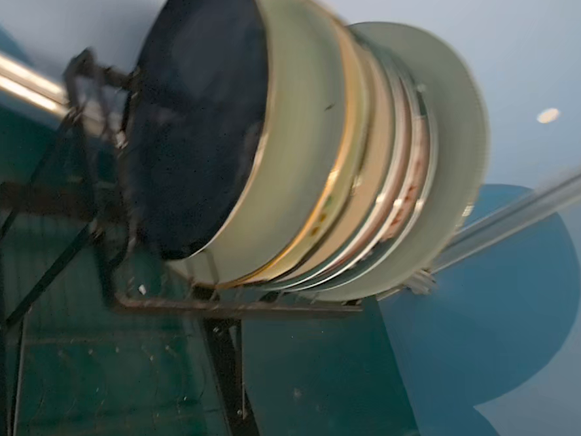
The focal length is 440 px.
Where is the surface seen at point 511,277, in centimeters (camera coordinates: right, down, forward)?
(37.3, 10.1, 96.2)

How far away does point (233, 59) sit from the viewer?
0.293 m

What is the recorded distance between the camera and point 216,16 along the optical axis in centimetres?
30.6

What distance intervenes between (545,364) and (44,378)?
0.802 metres

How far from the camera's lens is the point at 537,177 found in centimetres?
91.8

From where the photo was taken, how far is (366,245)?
32.8cm

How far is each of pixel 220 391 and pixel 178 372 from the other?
6.1 cm

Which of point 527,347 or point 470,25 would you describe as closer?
point 470,25

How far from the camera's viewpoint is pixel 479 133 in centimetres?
35.8

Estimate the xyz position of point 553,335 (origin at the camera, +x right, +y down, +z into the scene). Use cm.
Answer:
(40.3, 18.0, 89.3)

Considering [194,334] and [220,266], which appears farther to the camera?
[194,334]

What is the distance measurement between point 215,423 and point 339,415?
246mm

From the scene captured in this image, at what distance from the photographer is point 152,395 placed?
48.9cm

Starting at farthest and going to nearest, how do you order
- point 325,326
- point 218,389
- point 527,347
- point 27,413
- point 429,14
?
point 527,347, point 325,326, point 429,14, point 218,389, point 27,413

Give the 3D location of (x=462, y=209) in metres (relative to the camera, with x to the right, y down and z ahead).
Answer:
(0.109, -0.005, 0.352)

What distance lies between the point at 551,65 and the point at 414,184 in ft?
1.599

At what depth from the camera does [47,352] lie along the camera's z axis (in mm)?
412

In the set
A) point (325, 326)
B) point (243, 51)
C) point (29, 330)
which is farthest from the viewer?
point (325, 326)

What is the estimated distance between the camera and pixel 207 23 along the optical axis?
0.314 metres

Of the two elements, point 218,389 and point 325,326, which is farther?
point 325,326

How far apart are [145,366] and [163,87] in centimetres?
31.5

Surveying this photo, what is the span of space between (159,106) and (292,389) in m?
0.469

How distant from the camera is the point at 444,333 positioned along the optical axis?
994mm
